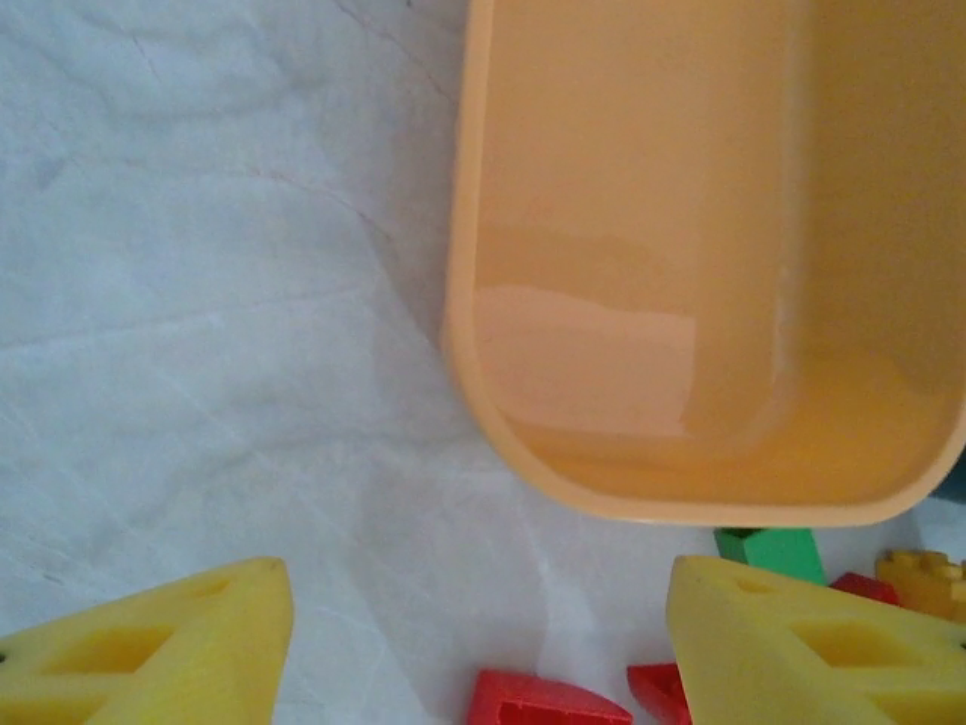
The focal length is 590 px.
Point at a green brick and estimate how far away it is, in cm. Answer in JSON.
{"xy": [787, 552], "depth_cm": 21.8}
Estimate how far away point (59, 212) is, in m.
0.17
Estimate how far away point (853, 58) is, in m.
0.22
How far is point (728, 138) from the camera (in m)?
0.24
